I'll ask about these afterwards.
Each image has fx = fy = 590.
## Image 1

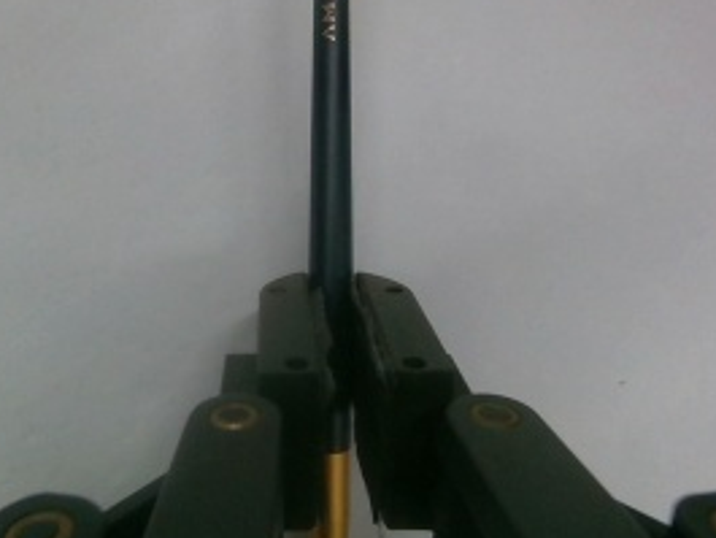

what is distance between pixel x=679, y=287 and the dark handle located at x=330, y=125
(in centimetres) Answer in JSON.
{"result_cm": 10.4}
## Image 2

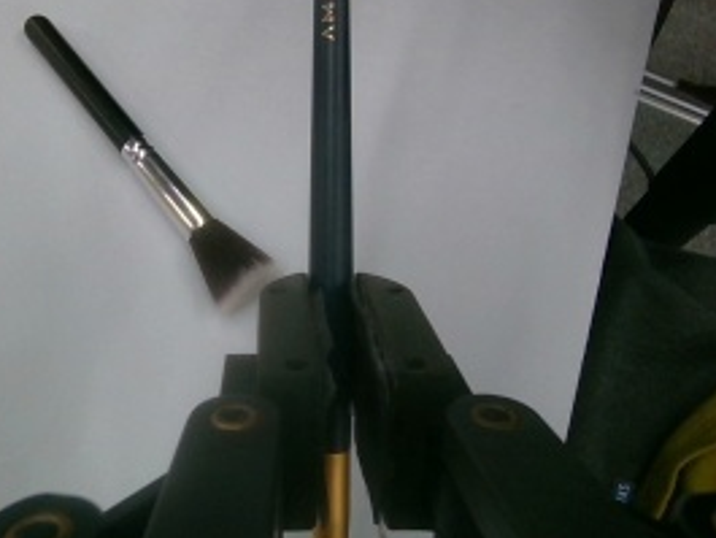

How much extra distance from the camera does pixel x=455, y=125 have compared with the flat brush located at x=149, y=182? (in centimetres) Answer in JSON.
{"result_cm": 5.8}
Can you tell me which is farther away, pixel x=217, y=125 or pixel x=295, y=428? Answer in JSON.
{"result": "pixel x=217, y=125"}
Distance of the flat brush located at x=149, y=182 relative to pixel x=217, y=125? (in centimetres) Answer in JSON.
{"result_cm": 4.2}
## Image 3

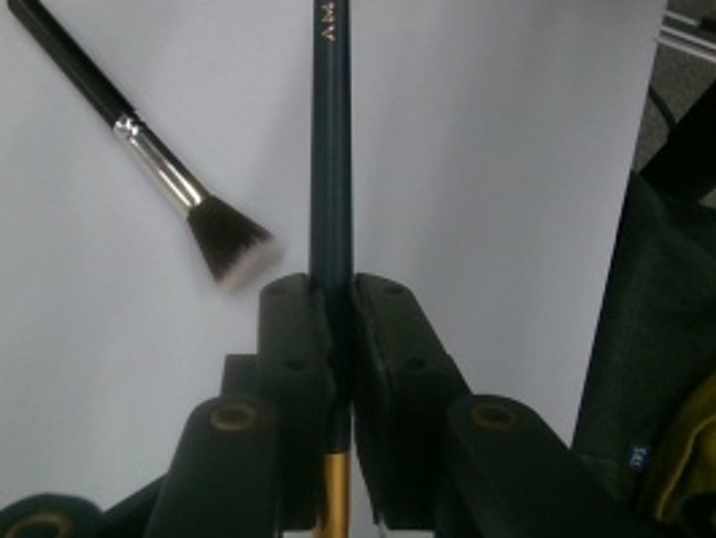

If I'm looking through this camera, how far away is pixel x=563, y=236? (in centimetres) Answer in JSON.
{"result_cm": 25.1}
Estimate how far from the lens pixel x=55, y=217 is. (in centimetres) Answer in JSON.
{"result_cm": 20.0}
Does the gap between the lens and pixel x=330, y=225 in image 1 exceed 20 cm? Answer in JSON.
{"result": false}
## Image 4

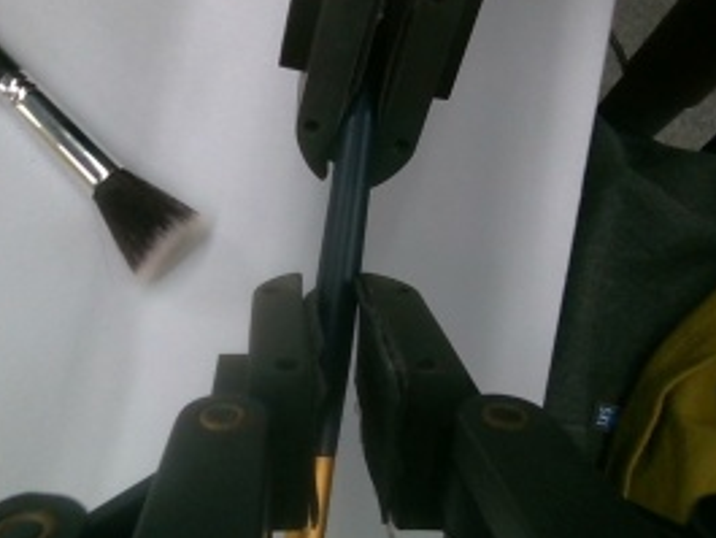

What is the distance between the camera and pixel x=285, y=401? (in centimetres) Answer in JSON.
{"result_cm": 7.4}
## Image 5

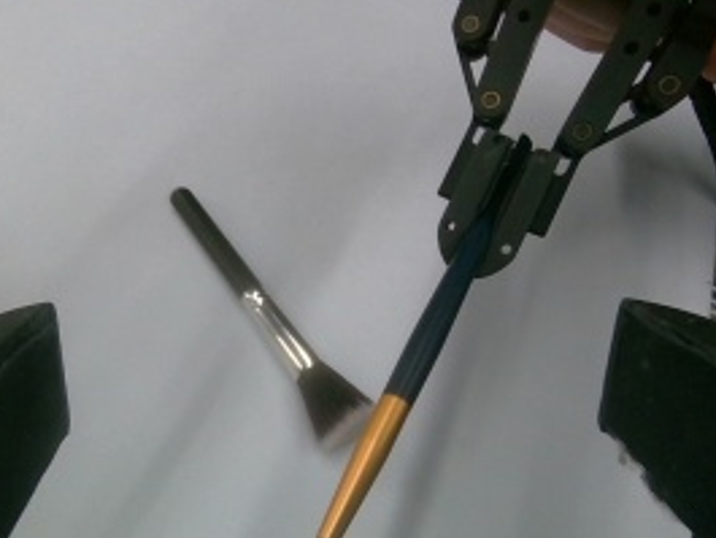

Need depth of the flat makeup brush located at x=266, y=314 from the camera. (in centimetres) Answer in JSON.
{"result_cm": 24.8}
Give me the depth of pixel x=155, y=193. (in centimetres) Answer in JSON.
{"result_cm": 28.9}
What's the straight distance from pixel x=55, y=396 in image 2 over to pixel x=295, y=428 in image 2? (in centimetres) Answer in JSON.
{"result_cm": 15.1}
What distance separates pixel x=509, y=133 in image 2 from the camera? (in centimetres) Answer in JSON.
{"result_cm": 28.1}
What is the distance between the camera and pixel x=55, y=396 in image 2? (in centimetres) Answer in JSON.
{"result_cm": 18.6}
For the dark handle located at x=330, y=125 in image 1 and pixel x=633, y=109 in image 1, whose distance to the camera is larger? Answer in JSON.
{"result": "pixel x=633, y=109 in image 1"}
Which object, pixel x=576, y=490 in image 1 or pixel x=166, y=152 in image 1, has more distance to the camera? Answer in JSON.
{"result": "pixel x=166, y=152 in image 1"}
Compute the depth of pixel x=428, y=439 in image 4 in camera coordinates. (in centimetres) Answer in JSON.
{"result_cm": 7.4}
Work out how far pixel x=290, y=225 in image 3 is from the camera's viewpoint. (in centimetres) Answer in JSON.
{"result_cm": 22.3}
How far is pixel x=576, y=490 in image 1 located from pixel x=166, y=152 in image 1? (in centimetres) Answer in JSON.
{"result_cm": 9.4}
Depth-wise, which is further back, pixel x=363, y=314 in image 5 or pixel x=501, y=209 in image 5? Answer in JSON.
{"result": "pixel x=363, y=314 in image 5"}
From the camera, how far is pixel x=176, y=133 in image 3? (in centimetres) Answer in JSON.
{"result_cm": 22.2}
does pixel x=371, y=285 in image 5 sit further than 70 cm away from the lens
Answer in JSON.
{"result": false}
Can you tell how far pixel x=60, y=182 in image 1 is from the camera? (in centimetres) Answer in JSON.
{"result_cm": 10.8}
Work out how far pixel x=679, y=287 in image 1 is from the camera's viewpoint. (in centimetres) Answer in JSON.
{"result_cm": 15.0}
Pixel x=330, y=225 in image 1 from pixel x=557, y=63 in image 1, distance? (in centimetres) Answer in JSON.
{"result_cm": 8.4}
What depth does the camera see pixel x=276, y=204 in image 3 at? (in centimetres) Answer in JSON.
{"result_cm": 22.4}
